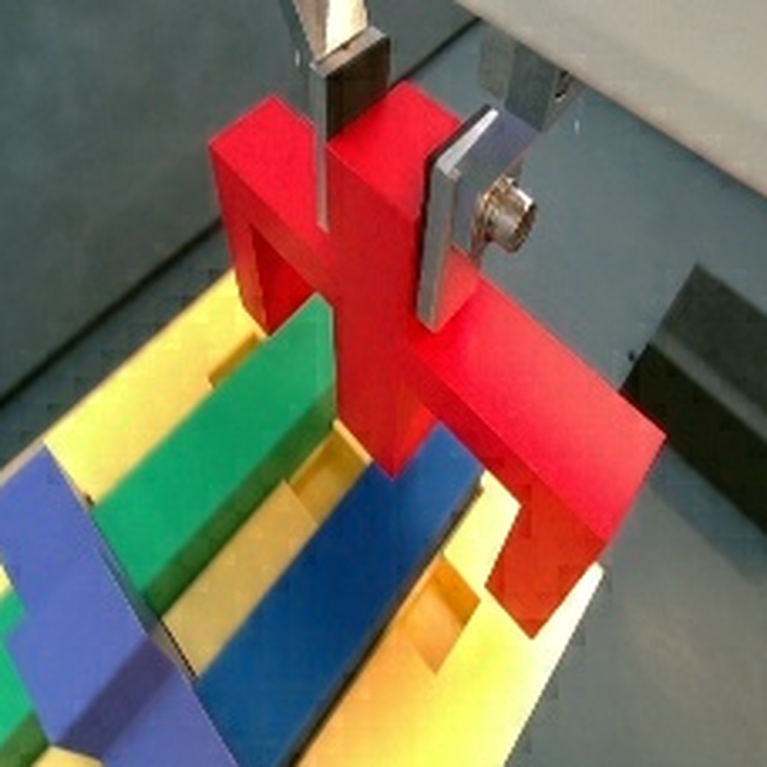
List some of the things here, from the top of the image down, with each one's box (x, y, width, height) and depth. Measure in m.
yellow board: [44, 272, 215, 229]; 0.266 m
green block: [94, 299, 239, 317]; 0.220 m
yellow board: [165, 427, 202, 246]; 0.230 m
purple block: [7, 562, 171, 195]; 0.148 m

